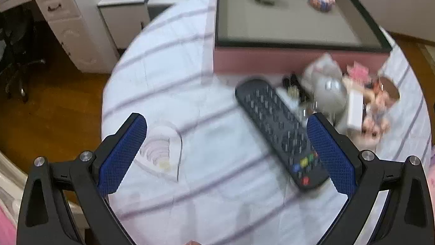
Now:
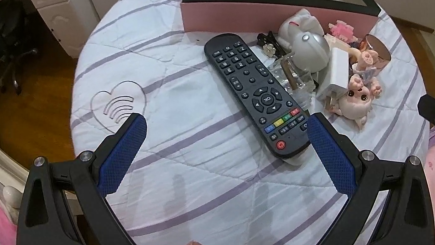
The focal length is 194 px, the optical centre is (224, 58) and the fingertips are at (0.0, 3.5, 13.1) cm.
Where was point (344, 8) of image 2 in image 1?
[361, 50]
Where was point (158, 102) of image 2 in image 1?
[194, 144]
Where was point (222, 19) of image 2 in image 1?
[250, 63]
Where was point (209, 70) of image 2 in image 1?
[240, 114]
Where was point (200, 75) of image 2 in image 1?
[232, 119]
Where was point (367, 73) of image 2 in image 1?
[378, 115]
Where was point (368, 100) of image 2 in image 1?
[378, 136]
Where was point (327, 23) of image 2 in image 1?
[345, 65]
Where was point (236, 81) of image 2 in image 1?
[266, 125]
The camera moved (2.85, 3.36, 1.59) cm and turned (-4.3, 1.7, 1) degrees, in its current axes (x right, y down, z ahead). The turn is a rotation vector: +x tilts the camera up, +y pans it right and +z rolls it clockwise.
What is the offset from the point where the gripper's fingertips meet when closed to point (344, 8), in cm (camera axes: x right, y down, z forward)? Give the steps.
Same point in image 1: (361, 50)
Lens distortion: too large to triangulate
Depth by eye: about 21.1 cm
Right of the camera: about 15.6 cm
Down from the camera: about -6.5 cm
From the fingertips = (right, down, depth) - fingertips = (15.6, -6.5, 21.1) - (0.0, 3.5, 13.1) = (15.6, -10.0, 8.0) cm
Between the fingers? no
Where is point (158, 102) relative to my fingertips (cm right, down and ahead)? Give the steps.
Same point in image 1: (194, 144)
Lens distortion: small
Corrected for the turn = (194, 144) rotated by (4.3, -1.7, -1) degrees = (190, 128)
Shift in x = 190 - 158 = 32 px
Pixels from centre = 190 - 224 = -34 px
Depth = (focal length * move right - pixels from centre * move ahead) / shift = (194 * 2.85 - (-34) * 1.59) / 32 = (552.9 - (-54.06)) / 32 = 606.96 / 32 = 19.0 cm
Right of the camera: about -6.9 cm
Down from the camera: about 4.5 cm
From the fingertips = (right, down, depth) - fingertips = (-6.9, 4.5, 19.0) - (0.0, 3.5, 13.1) = (-6.9, 1.0, 5.9) cm
Between the fingers? no
